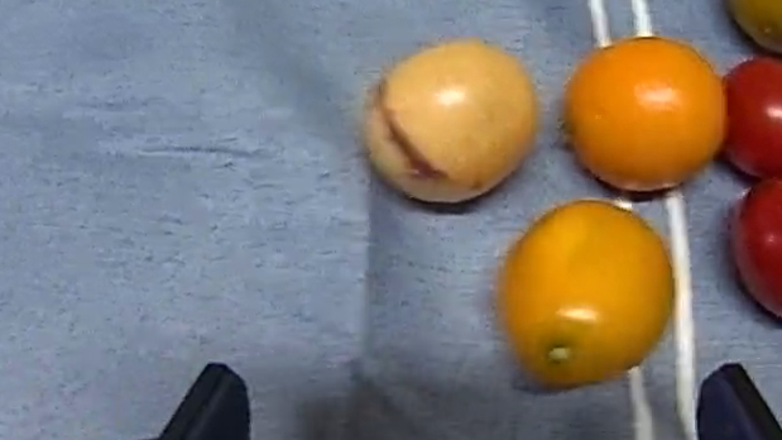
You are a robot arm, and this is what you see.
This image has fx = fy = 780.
Question: Dragging the smooth yellow-orange round fruit at (585, 288) to the left in the image: away from the centre or toward the centre?
Answer: Toward the centre.

Question: As a diptych made by cutting this image in two, which panel omits the smooth yellow-orange round fruit at (585, 288), left or right?
Answer: Left.

